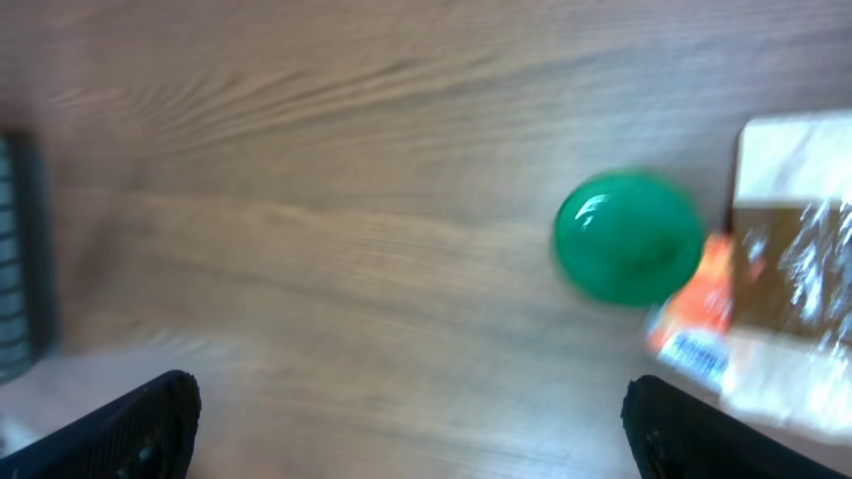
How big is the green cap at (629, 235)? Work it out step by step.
Real size ≈ 6.2 cm
Endpoints: (629, 172), (629, 304)
Size in the image = 304 − 172 = 132 px
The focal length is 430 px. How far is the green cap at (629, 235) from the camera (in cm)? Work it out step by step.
Depth = focal length × real size / size in the image = 430 × 6.2 / 132 = 20.2 cm
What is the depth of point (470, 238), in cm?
32.3
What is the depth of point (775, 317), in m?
0.22
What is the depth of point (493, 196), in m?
0.31
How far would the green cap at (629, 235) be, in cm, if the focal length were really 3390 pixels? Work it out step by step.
Depth = focal length × real size / size in the image = 3390 × 6.2 / 132 = 159.2 cm
